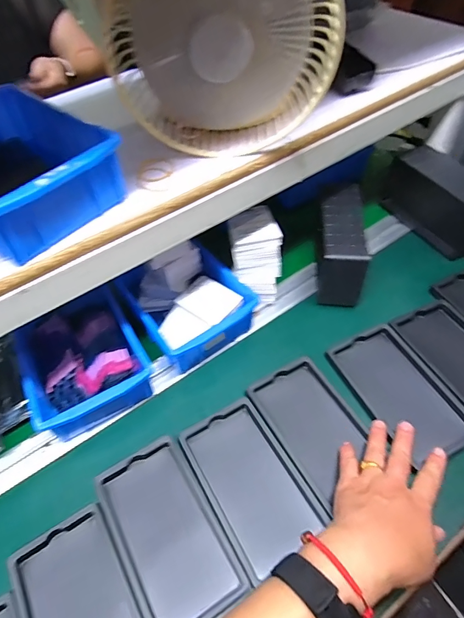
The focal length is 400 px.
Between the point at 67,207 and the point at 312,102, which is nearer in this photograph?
the point at 67,207

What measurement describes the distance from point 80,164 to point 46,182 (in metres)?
0.032

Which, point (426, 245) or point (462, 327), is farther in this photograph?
point (426, 245)

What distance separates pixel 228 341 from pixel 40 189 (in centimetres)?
30.2

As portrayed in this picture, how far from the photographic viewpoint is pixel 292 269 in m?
0.635

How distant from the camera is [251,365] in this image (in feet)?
1.975

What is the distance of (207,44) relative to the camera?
0.326 metres

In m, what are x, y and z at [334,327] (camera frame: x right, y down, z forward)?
(0.145, 0.024, 0.585)

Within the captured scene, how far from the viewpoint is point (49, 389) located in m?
0.478

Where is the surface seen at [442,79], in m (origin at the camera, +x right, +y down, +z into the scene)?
(0.269, -0.297, 0.515)

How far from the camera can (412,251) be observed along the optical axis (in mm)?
658

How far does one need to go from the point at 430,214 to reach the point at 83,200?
52.2 cm

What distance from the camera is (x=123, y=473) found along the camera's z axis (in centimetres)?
42.9

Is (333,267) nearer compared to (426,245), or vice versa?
(333,267)

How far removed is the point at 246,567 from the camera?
38.1cm

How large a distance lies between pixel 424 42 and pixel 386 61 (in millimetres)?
62

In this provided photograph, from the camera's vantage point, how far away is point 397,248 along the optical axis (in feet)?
2.205

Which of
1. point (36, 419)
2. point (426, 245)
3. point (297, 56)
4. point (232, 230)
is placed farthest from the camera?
point (426, 245)

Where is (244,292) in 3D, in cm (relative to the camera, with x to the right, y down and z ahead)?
(1.5, -2.2, 51.6)

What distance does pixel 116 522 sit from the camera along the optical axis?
0.401 meters

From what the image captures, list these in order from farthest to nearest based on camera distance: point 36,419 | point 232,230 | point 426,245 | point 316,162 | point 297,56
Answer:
point 426,245 → point 232,230 → point 316,162 → point 36,419 → point 297,56

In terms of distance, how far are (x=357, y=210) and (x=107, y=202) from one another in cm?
33.9

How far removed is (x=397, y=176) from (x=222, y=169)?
359 mm
